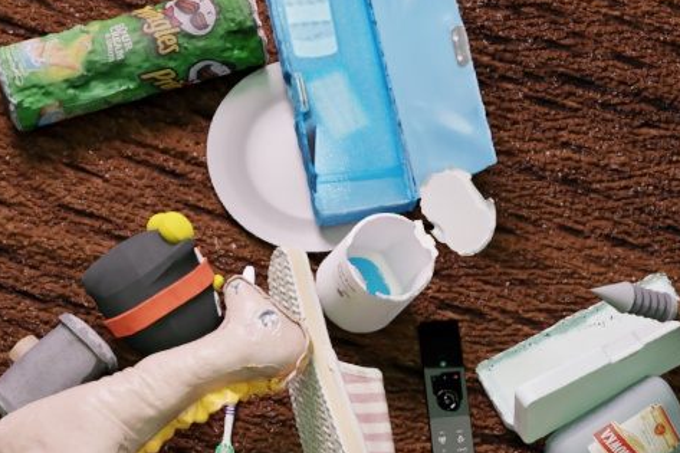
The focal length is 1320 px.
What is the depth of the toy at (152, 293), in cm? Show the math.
Edge pixels: (127, 238), (188, 342)
Real size ~ 9.7 cm
Apparent size = sqrt((188 - 127)**2 + (342 - 238)**2) = 121 px
Distance = focal length * real size / apparent size = 1320 * 9.7 / 121 = 105.8 cm
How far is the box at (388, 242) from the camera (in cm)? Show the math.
Edge pixels: (323, 312), (478, 190)
Real size ~ 15.9 cm
Apparent size = sqrt((478 - 323)**2 + (312 - 190)**2) = 197 px
Distance = focal length * real size / apparent size = 1320 * 15.9 / 197 = 106.5 cm
